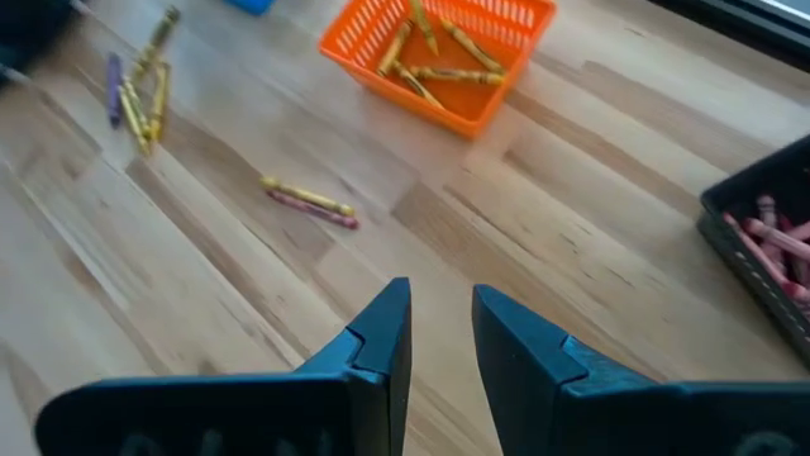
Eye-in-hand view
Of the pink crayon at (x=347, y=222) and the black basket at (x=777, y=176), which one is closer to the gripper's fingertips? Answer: The pink crayon
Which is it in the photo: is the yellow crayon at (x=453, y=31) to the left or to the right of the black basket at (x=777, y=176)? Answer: Left
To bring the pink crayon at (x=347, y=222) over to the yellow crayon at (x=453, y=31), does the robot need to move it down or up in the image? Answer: Up
